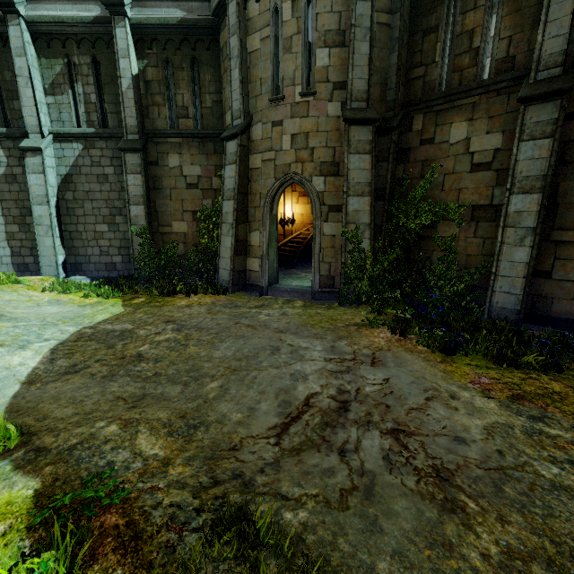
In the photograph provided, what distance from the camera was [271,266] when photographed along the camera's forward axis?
10180 millimetres

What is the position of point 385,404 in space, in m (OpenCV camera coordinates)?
(1.36, 1.63, 3.97)

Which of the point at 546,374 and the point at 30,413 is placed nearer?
the point at 30,413

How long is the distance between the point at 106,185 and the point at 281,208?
9172 millimetres

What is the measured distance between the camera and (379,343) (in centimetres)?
593

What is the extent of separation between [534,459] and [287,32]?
11.1m

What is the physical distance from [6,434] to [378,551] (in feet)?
12.0

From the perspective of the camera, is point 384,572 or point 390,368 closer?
point 384,572

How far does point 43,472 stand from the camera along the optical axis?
8.20 feet

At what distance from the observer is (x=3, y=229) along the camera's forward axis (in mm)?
11523

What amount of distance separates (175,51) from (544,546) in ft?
49.1

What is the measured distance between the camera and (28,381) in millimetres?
4363

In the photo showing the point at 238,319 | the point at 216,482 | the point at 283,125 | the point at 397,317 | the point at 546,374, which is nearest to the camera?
the point at 216,482

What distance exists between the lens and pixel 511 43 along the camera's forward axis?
22.5 ft

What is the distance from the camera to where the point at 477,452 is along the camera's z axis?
316cm

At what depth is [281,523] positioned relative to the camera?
2.17 m

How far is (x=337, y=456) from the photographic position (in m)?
3.06

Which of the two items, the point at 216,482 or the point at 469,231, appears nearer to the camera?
the point at 216,482

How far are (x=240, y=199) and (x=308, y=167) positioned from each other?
2565mm

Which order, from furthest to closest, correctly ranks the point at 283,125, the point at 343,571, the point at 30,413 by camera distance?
1. the point at 283,125
2. the point at 30,413
3. the point at 343,571

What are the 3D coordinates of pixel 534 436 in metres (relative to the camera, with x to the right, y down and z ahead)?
(2.91, 1.76, 3.38)

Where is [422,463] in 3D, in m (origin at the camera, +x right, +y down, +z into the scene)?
(1.42, 1.84, 3.00)

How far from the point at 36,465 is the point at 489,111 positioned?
35.1 ft
